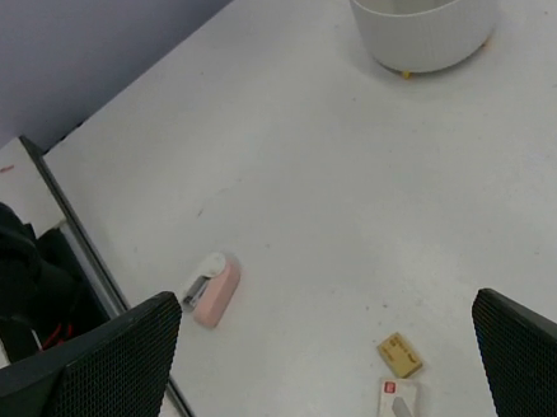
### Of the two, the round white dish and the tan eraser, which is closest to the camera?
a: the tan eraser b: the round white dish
a

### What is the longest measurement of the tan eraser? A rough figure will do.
3 centimetres

